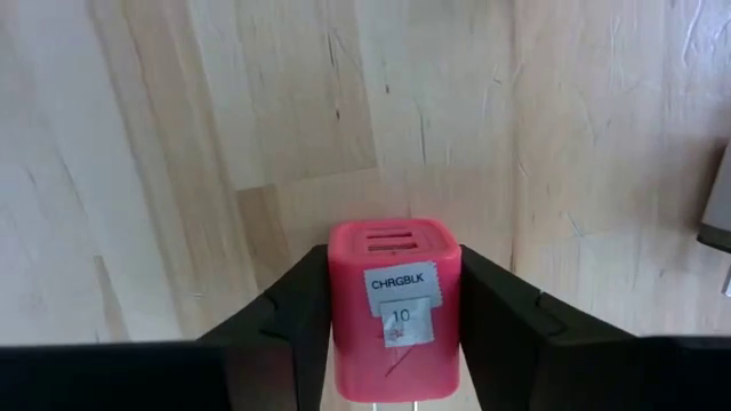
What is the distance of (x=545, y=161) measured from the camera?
11.4cm

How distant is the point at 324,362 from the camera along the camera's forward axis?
8.7 centimetres

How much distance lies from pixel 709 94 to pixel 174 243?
16.9cm

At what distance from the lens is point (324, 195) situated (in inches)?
4.40

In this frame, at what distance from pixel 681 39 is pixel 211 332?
5.69 inches

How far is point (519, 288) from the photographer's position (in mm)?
76

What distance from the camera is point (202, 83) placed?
0.335ft

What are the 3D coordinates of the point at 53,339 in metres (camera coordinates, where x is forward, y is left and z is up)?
(0.117, 0.099, -0.043)

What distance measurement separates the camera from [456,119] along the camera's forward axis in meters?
0.109

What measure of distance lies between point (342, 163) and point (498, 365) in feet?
0.216

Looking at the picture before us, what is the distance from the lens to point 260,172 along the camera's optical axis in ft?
0.357

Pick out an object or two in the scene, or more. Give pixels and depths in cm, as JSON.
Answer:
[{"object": "smooth pink charger block", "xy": [393, 303], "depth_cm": 8.5}]

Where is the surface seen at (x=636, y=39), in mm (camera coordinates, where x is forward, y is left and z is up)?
(107, -79, 48)

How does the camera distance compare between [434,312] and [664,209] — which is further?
[664,209]

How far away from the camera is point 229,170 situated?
0.108 metres

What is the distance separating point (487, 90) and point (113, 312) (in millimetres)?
133

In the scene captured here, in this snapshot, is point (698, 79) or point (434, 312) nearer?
point (434, 312)
